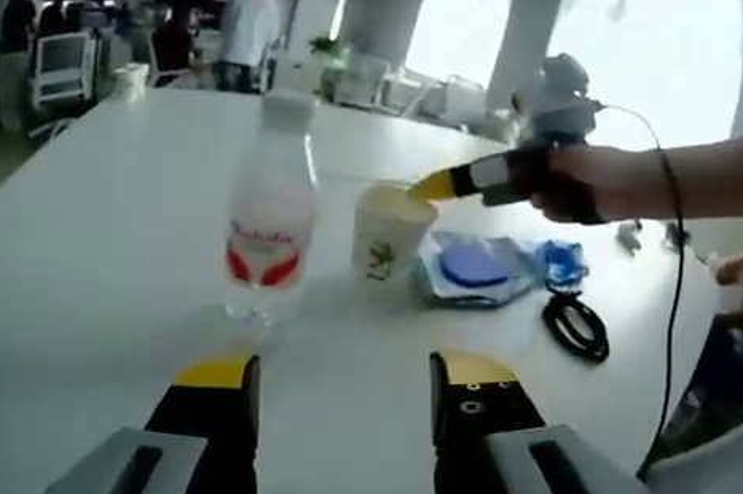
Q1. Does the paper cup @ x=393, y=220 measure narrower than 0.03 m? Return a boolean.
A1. false

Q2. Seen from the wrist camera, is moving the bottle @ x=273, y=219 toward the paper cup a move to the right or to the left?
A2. right

